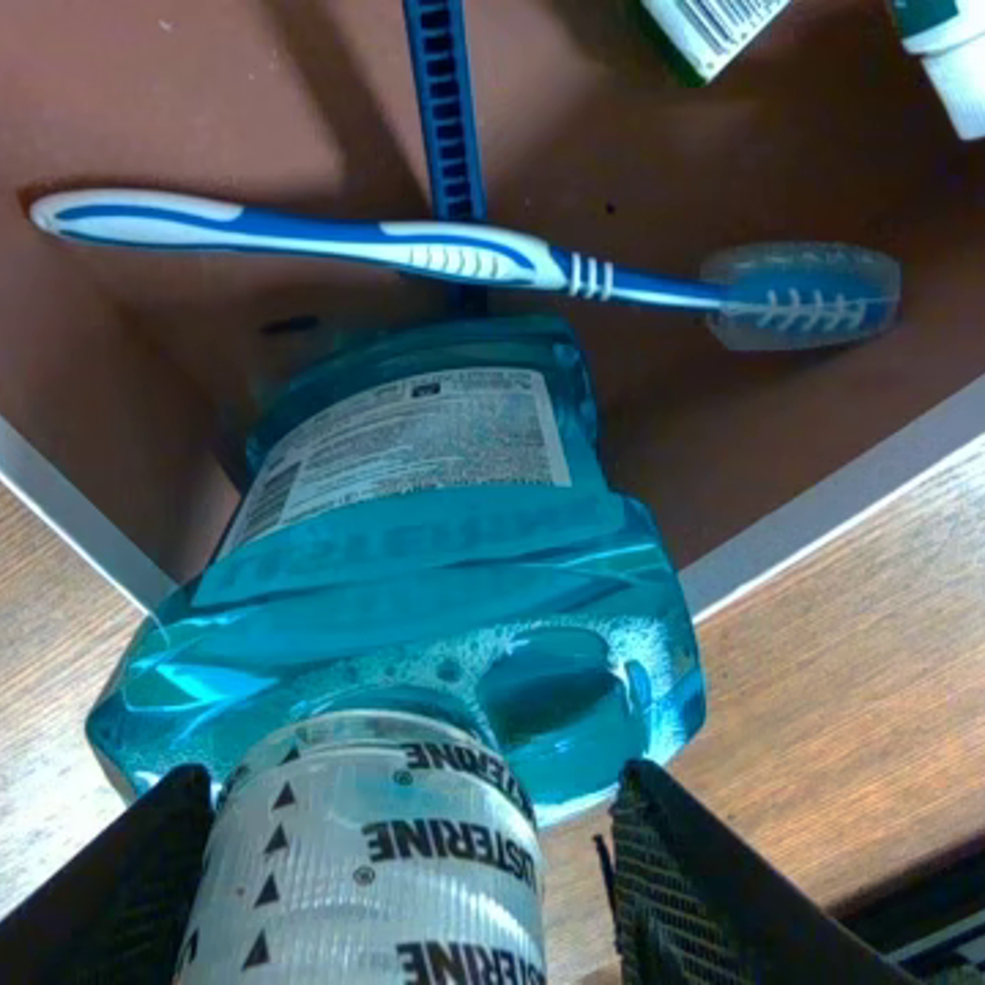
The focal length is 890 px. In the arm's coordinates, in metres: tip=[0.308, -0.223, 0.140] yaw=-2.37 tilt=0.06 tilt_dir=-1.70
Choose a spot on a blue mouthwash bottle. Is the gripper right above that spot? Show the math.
Blue mouthwash bottle: pixel (436, 586)
Where the gripper would land: (394, 393)
Offset right in the picture ≈ 0.003 m
Offset up in the picture ≈ 0.013 m (measured in the arm's xy plane; from this camera angle, the point appears below the landing spot)
Picture right, in the arm's axes = (cos(yaw), sin(yaw)) = (cos(-2.37), sin(-2.37)) = (-0.717, -0.697)
Picture up, in the arm's axes = (-sin(yaw), cos(yaw)) = (0.697, -0.717)
Move = offset right × picture right + offset up × picture up = 0.003 × (-0.717, -0.697) + 0.013 × (0.697, -0.717) = (0.007, -0.011) m
Goal = tip + move = (0.308, -0.223) + (0.007, -0.011) = (0.315, -0.234) m
Length of the move = √(0.007² + (-0.011)²) = 0.013 m
Lined up (within 0.02 m)? 0.013 < 0.02, so yes
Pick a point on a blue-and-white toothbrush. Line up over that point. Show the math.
Blue-and-white toothbrush: pixel (800, 296)
Where the gripper would land: (394, 393)
Offset right in the picture ≈ 0.081 m
Offset up in the picture ≈ 0.034 m
Picture right, in the arm's axes = (cos(yaw), sin(yaw)) = (cos(-2.37), sin(-2.37)) = (-0.717, -0.697)
Picture up, in the arm's axes = (-sin(yaw), cos(yaw)) = (0.697, -0.717)
Move = offset right × picture right + offset up × picture up = 0.081 × (-0.717, -0.697) + 0.034 × (0.697, -0.717) = (-0.034, -0.081) m
Goal = tip + move = (0.308, -0.223) + (-0.034, -0.081) = (0.274, -0.304) m
Length of the move = √((-0.034)² + (-0.081)²) = 0.088 m
Lined up before moving (within 0.02 m)? 0.088 ≥ 0.02, so no
